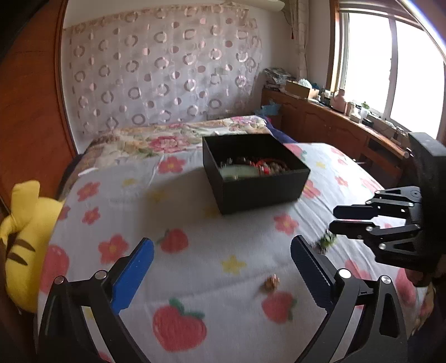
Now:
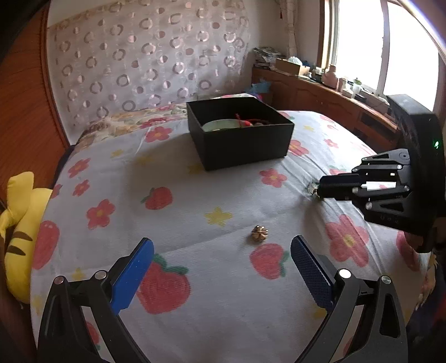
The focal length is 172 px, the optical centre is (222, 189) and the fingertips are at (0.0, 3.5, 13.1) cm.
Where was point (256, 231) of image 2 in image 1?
[268, 281]
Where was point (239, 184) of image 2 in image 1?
[254, 230]
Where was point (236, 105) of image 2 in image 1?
[252, 142]
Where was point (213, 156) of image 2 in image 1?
[230, 201]
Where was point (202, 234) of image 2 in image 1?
[217, 281]
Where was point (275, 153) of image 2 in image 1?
[289, 196]
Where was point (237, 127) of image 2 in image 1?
[255, 175]
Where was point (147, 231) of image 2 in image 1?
[163, 274]
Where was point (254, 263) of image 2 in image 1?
[266, 310]
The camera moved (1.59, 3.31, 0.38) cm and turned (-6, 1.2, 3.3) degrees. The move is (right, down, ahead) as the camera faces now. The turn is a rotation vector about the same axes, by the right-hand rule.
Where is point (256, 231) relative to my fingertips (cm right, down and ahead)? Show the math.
In image 1: (268, 281)
Lens distortion: too large to triangulate
Estimated depth ≈ 15.6 cm
Right of the camera = (x - centre x) · depth / focal length = (256 - 222) · 15.6 / 172 = 3.1 cm
Down from the camera = (y - centre y) · depth / focal length = (231 - 189) · 15.6 / 172 = 3.8 cm
From the fingertips = (right, down, depth) - fingertips = (3.1, 3.8, 15.6) - (0.0, 3.5, 13.1) = (3.1, 0.3, 2.5) cm
Between the fingers? no
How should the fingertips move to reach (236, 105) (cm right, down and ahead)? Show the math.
In image 1: (252, 142)
Lens distortion: too large to triangulate
Estimated depth ≈ 28.4 cm
Right of the camera ≈ 2.5 cm
Down from the camera ≈ -15.3 cm
From the fingertips = (right, down, depth) - fingertips = (2.5, -15.3, 28.4) - (0.0, 3.5, 13.1) = (2.5, -18.8, 15.3) cm
Between the fingers? no
